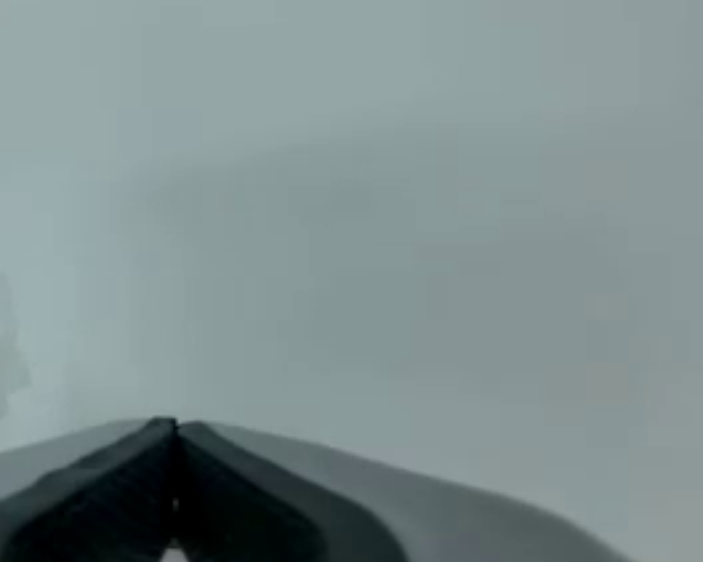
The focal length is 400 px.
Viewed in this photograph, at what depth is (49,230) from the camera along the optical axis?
1.124ft

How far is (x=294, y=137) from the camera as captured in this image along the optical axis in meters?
0.377

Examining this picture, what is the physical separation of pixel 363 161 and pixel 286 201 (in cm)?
8.1

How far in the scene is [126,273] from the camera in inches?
13.85

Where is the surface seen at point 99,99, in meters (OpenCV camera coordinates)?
(-0.264, -0.204, 0.355)

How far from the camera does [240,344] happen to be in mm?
361

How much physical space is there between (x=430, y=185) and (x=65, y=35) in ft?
1.522

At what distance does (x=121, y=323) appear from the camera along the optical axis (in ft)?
1.144

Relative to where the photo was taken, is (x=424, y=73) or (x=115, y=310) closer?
(x=115, y=310)

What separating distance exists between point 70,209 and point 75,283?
3.31 inches

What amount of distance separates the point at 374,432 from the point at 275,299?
5.78 inches

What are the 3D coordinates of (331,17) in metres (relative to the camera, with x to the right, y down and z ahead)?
(-0.001, -0.274, 0.389)

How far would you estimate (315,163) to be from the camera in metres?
0.377

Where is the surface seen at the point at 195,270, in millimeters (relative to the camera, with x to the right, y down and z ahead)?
(-142, -8, 360)

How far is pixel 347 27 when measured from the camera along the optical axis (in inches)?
15.32

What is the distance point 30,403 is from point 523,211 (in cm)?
53.1

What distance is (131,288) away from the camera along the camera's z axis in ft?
1.154

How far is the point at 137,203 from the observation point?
356mm

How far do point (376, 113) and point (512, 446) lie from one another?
32.7 cm
